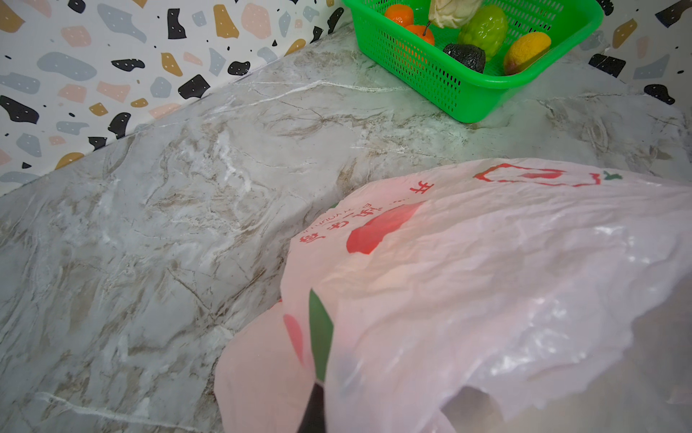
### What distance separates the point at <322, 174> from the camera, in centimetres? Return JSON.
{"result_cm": 38.0}

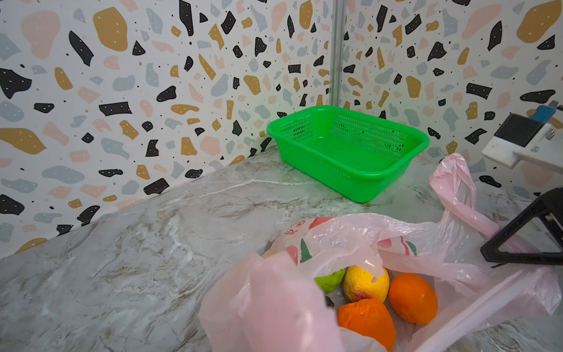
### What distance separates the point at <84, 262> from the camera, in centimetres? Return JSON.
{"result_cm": 42.8}

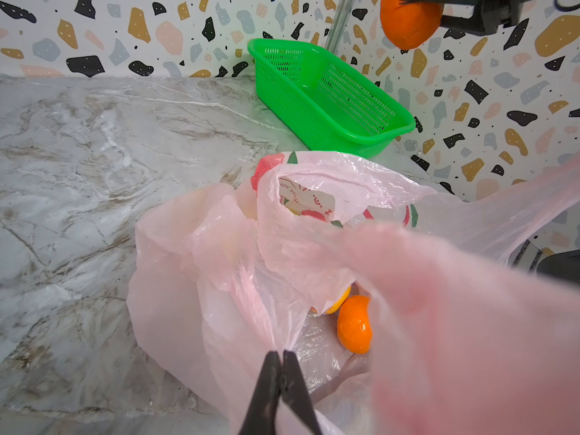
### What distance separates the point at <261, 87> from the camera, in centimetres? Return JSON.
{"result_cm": 57.2}

